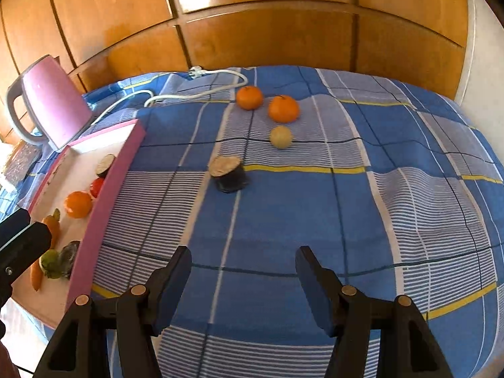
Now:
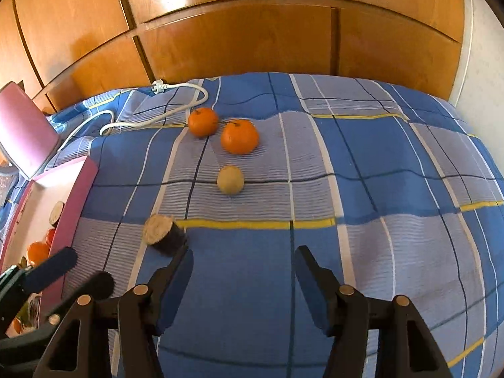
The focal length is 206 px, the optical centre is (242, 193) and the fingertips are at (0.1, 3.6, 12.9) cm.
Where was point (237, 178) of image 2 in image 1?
[287, 136]
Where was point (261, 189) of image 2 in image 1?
[305, 146]
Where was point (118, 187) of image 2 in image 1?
[169, 146]
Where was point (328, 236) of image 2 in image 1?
[360, 179]
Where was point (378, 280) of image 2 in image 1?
[403, 208]
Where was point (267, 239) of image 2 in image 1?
[314, 178]
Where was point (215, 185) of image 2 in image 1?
[267, 142]
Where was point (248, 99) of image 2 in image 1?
[284, 85]
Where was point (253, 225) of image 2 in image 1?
[302, 169]
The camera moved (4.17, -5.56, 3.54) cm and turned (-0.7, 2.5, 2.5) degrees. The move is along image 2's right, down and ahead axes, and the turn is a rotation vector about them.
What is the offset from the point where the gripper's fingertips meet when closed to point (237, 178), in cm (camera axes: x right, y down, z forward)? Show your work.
Match in image 1: (287, 136)
Lens distortion: too large to triangulate
Estimated depth ≈ 18.1 cm
Right of the camera = (x - centre x) * depth / focal length = (237 - 242) * 18.1 / 206 = -0.4 cm
Down from the camera = (y - centre y) * depth / focal length = (178 - 193) * 18.1 / 206 = -1.3 cm
From the fingertips = (right, down, depth) - fingertips = (-0.4, -1.3, 18.1) - (0.1, 3.6, 12.9) = (-0.5, -4.9, 5.2) cm
Would the fingertips close on that exact spot? no
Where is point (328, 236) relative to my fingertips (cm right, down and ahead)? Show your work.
Match in image 1: (360, 179)
Lens distortion: too large to triangulate
Estimated depth ≈ 15.0 cm
Right of the camera ≈ 6.8 cm
Down from the camera ≈ 3.3 cm
From the fingertips = (right, down, depth) - fingertips = (6.8, 3.3, 15.0) - (0.1, 3.6, 12.9) = (6.7, -0.3, 2.1) cm
Would the fingertips close on that exact spot? no
